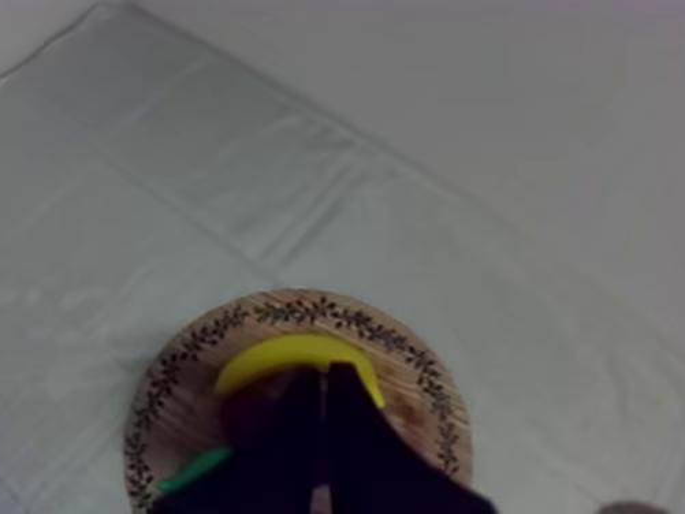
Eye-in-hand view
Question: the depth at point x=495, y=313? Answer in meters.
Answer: Close to 0.479 meters.

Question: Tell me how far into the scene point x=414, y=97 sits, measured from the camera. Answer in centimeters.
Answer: 54.5 centimeters or so.

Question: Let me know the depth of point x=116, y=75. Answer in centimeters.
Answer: Roughly 62.2 centimeters from the viewpoint.

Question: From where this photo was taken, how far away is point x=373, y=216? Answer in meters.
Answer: Roughly 0.521 meters.

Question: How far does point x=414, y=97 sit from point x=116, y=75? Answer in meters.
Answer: They're about 0.386 meters apart.

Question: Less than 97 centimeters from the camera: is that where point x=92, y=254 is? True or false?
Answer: true

